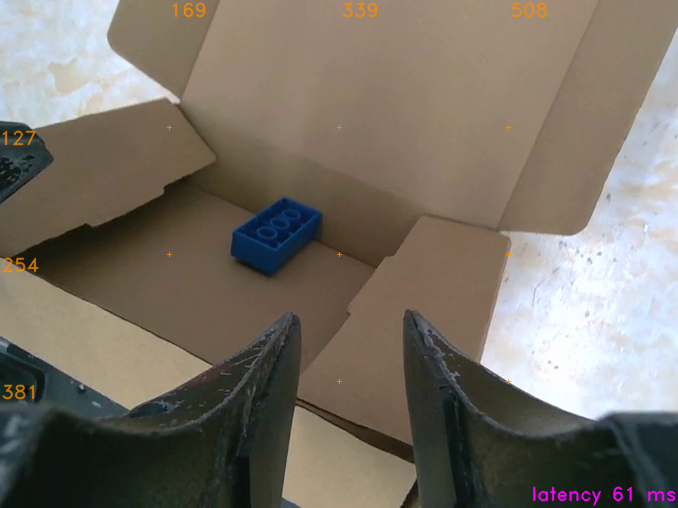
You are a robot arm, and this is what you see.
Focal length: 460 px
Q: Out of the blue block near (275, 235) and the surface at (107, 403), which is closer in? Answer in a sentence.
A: Comparing the blue block near (275, 235) with the surface at (107, 403), the nearer to the camera is the blue block near (275, 235).
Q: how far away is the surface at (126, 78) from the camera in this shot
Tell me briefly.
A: The surface at (126, 78) sits 15.0 in from the camera.
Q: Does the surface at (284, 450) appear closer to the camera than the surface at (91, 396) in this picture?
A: yes
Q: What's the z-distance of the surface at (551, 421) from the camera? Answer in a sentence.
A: From the viewpoint of this photo, the surface at (551, 421) is 2.6 in away.
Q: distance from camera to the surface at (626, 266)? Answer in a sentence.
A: Looking through the camera, the surface at (626, 266) is about 11.3 in away.
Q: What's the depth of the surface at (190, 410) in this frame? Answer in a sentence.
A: Relative to the camera, the surface at (190, 410) sits at a depth of 2.9 in.
